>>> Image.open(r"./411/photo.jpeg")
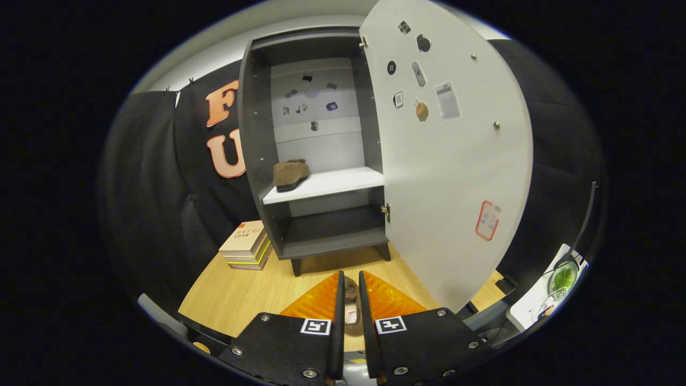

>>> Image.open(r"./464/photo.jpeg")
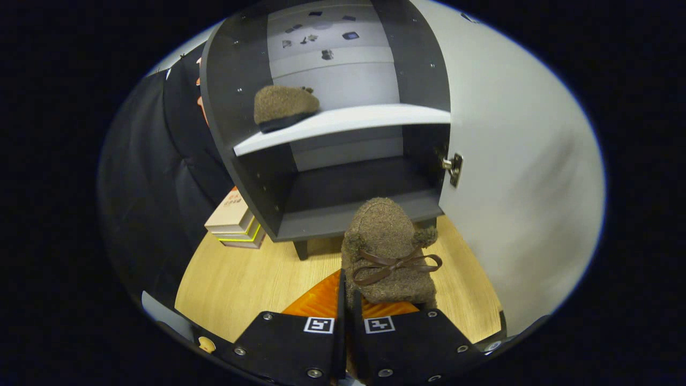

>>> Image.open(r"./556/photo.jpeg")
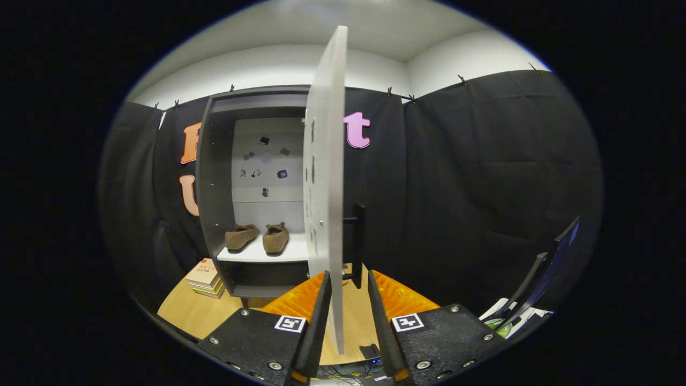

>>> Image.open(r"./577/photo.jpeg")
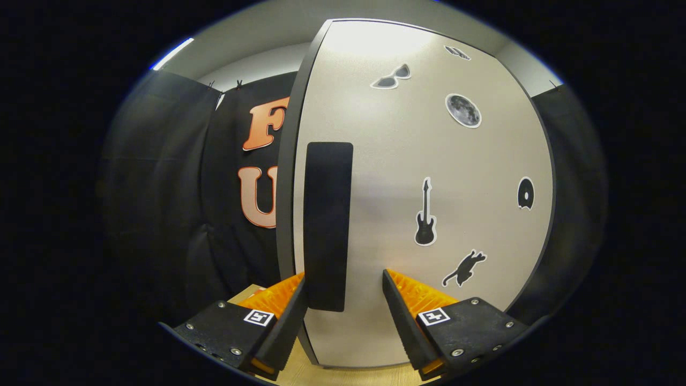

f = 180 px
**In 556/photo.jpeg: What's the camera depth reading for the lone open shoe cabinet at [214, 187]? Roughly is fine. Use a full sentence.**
The scene depth at the lone open shoe cabinet at [214, 187] is 50 centimeters.

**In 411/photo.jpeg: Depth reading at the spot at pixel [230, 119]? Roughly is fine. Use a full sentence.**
From the lens, the spot at pixel [230, 119] is about 63 centimeters away.

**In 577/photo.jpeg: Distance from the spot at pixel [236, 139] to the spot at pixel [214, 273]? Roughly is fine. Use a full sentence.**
The spot at pixel [214, 273] and the spot at pixel [236, 139] sit about 82 centimeters from each other.

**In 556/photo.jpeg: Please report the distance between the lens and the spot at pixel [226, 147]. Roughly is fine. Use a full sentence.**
Seen from the camera, the spot at pixel [226, 147] lies at a depth of 58 centimeters.

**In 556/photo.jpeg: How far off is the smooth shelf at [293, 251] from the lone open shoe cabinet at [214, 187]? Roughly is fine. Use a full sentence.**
Between the lone open shoe cabinet at [214, 187] and the smooth shelf at [293, 251], the distance is 40 centimeters.

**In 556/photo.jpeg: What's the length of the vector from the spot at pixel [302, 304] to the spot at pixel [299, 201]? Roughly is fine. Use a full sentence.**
A string stretched from the spot at pixel [302, 304] to the spot at pixel [299, 201] would measure 74 centimeters.

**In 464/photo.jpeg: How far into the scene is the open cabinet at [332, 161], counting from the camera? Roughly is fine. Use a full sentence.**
The open cabinet at [332, 161] appears at a camera distance of 50 centimeters.

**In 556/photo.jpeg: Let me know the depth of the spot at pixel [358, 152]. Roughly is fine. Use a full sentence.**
Looking through the camera, the spot at pixel [358, 152] is about 97 centimeters away.

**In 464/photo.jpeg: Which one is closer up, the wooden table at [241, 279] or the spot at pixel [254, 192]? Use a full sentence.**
Of the wooden table at [241, 279] and the spot at pixel [254, 192], the shallower in depth is the spot at pixel [254, 192].

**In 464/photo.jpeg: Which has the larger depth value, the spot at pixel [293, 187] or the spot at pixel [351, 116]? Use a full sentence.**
Depth comparison of the spot at pixel [293, 187] and the spot at pixel [351, 116]: the farther is the spot at pixel [293, 187].

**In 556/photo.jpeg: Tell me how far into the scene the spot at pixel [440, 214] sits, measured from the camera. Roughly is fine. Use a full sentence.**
The range from the camera to the spot at pixel [440, 214] is 90 centimeters.

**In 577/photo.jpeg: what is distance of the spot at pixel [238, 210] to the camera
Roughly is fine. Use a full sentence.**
The spot at pixel [238, 210] is at a depth of 70 centimeters.

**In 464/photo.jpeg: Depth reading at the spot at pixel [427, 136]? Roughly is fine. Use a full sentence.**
The range from the camera to the spot at pixel [427, 136] is 31 centimeters.

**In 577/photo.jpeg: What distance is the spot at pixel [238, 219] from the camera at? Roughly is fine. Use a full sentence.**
The range from the camera to the spot at pixel [238, 219] is 70 centimeters.

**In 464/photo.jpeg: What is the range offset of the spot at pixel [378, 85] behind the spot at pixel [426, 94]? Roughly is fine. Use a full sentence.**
The spot at pixel [378, 85] is farther from the camera than the spot at pixel [426, 94] by 10 centimeters.

